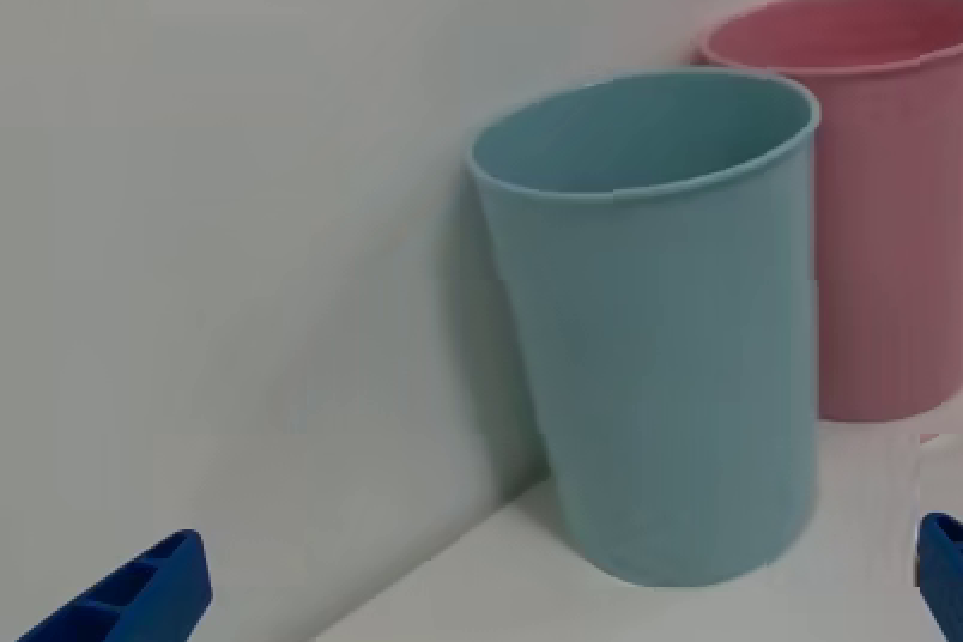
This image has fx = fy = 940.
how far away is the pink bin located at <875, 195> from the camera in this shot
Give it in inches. The pink bin located at <875, 195> lies at roughly 19.6in from the camera.
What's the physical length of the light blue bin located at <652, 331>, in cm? Measured end to end, the light blue bin located at <652, 331> is approximately 27.0cm.
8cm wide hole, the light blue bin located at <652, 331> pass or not no
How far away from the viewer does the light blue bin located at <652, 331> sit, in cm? The distance between the lens and the light blue bin located at <652, 331> is 40.9cm.
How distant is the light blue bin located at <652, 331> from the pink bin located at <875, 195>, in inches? The distance of the pink bin located at <875, 195> from the light blue bin located at <652, 331> is about 6.6in.
